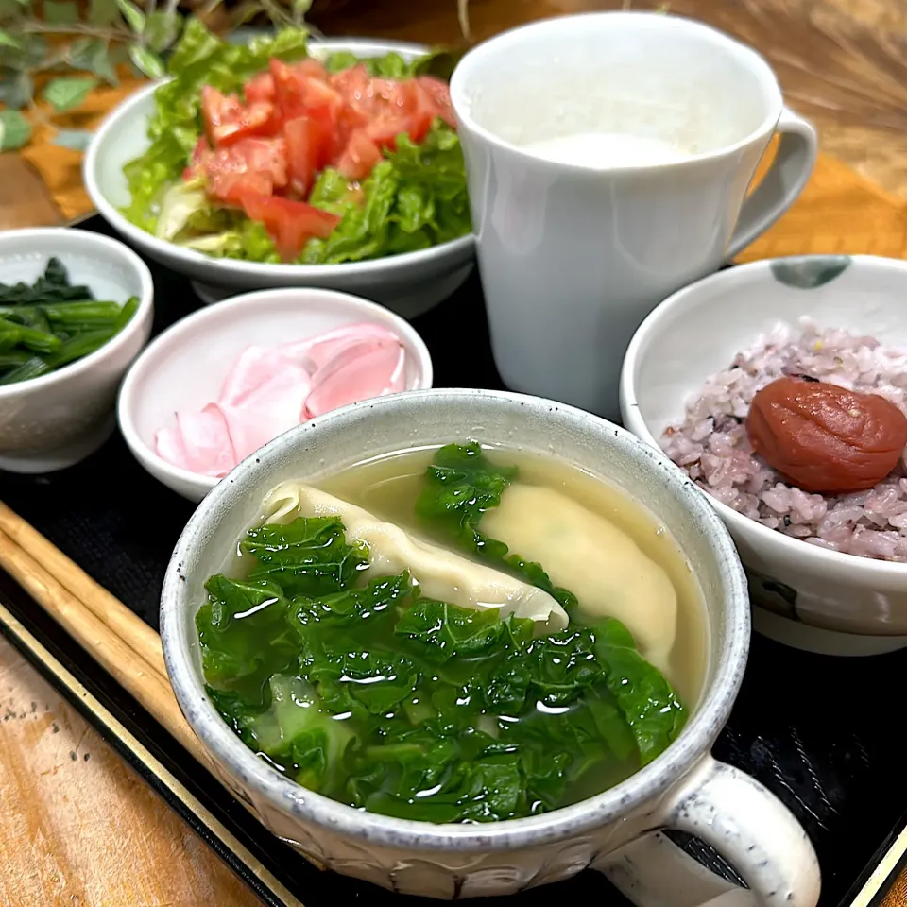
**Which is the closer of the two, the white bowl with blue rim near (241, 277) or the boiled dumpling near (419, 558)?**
boiled dumpling

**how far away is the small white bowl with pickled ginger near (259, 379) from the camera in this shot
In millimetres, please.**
362

